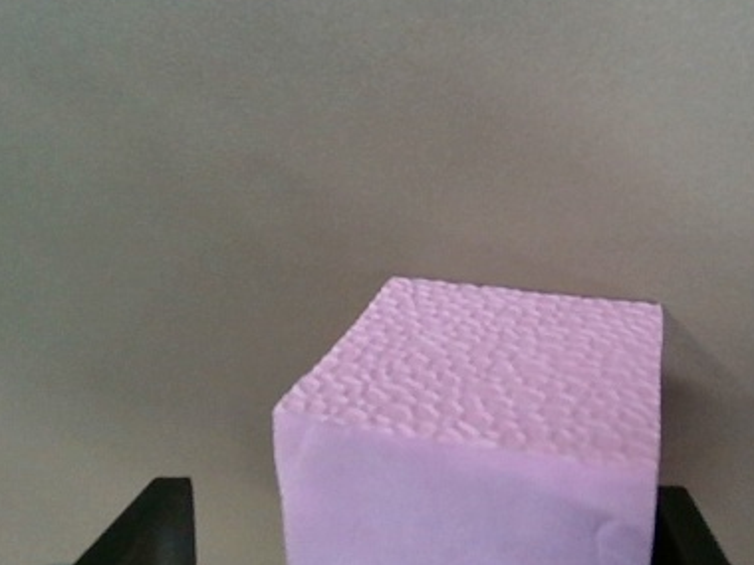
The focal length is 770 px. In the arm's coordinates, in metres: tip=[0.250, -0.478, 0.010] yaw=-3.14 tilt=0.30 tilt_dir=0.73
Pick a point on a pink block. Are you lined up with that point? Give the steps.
Pink block: pixel (467, 451)
Going straight down, the gripper lands at: (422, 523)
Error right in the picture ≈ 0.020 m
Error up in the picture ≈ 0.044 m
Picture right, in the arm's axes = (cos(yaw), sin(yaw)) = (cos(-3.14), sin(-3.14)) = (-1.000, -0.002)
Picture up, in the arm's axes = (-sin(yaw), cos(yaw)) = (0.002, -1.000)
Move = error right × picture right + error up × picture up = 0.020 × (-1.000, -0.002) + 0.044 × (0.002, -1.000) = (-0.020, -0.044) m
New position = tip + move = (0.250, -0.478) + (-0.020, -0.044) = (0.230, -0.522) m
Distance to move = √((-0.020)² + (-0.044)²) = 0.048 m
Lined up (within 0.02 m)? 0.048 ≥ 0.02, so no
